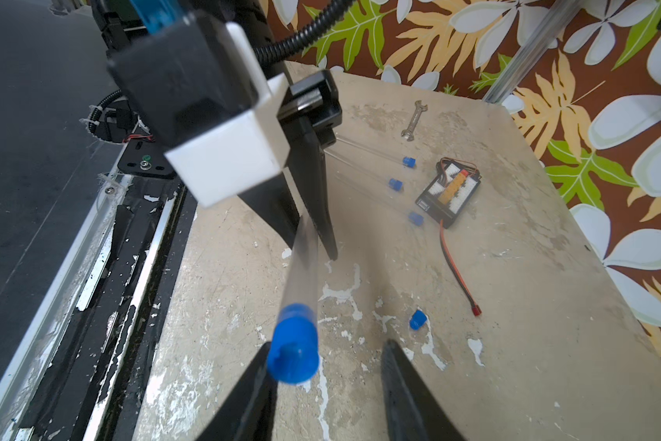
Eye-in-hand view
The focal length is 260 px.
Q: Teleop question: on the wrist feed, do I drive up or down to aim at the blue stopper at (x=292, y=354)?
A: To point straight at the blue stopper at (x=292, y=354), the robot's hand shifts in its camera picture up.
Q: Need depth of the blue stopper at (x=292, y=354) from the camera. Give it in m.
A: From the look of it, the blue stopper at (x=292, y=354) is 0.081 m from the camera.
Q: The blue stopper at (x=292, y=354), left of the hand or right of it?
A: Measured against the claw, the blue stopper at (x=292, y=354) lies left.
